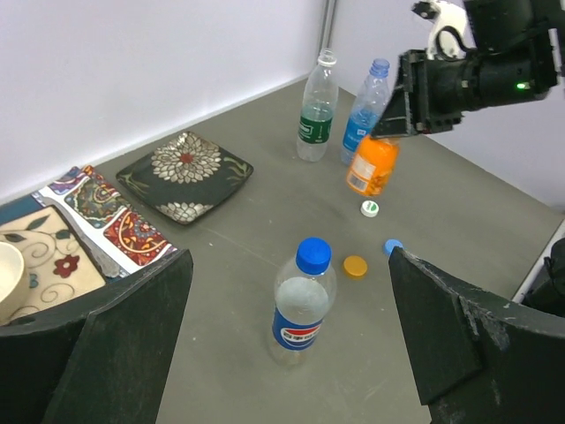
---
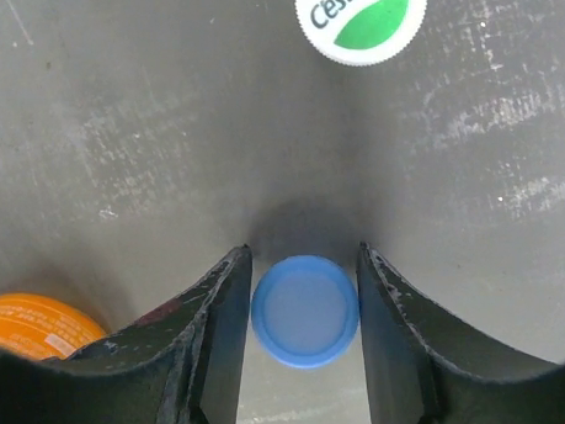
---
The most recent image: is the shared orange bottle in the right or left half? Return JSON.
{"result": "left"}
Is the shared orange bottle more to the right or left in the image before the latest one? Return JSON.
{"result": "right"}
